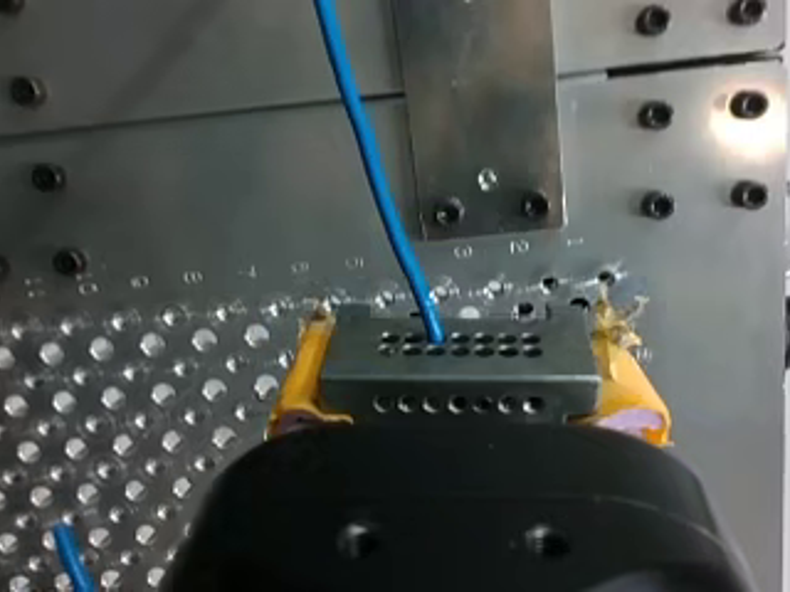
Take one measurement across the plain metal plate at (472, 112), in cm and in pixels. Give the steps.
True size ≈ 5.2 cm
Edges: (408, 121), (556, 108)
Size in the image = √((556 - 408)² + (121 - 108)²) = 149 px
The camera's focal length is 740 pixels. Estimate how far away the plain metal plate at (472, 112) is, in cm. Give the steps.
Depth = focal length · true size / size in the image = 740 · 5.2 / 149 = 25.8 cm
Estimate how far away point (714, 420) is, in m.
0.300
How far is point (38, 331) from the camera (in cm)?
28.3
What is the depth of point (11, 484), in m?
0.300
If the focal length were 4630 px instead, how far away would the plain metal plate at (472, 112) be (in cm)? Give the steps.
Depth = focal length · true size / size in the image = 4630 · 5.2 / 149 = 161.6 cm
